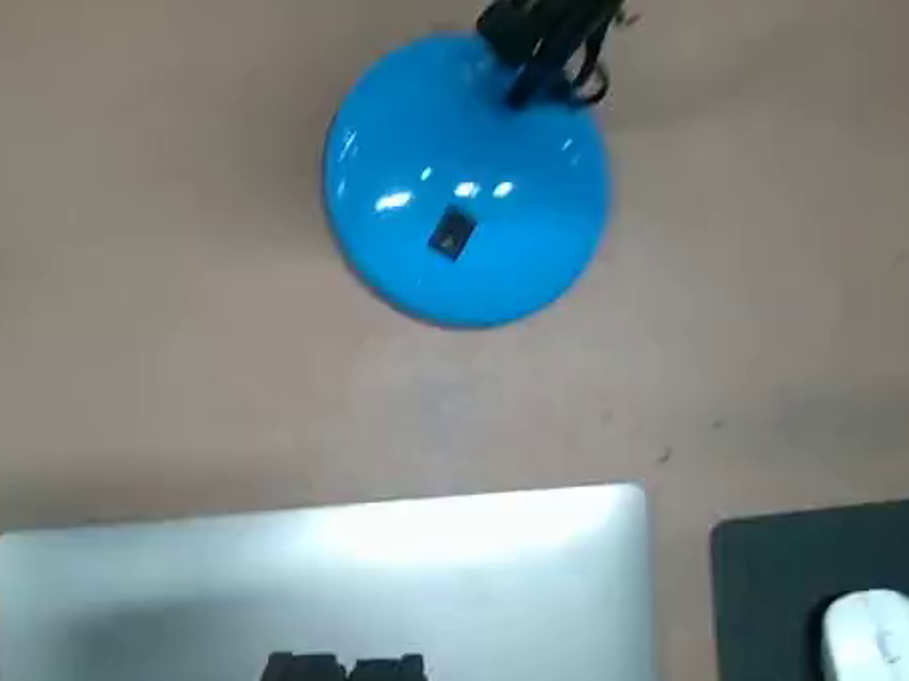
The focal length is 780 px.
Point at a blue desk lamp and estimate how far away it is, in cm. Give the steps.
Position in the image: (465, 185)
Opposite edges: (338, 115), (605, 155)
Span in the image = √((605 − 338)² + (155 − 115)²) = 270 px
True span ≈ 13.0 cm
Depth = focal length × true span / span in the image = 780 × 13.0 / 270 = 37.6 cm
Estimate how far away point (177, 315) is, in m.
0.35
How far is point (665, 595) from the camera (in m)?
0.40
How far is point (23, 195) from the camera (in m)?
0.34
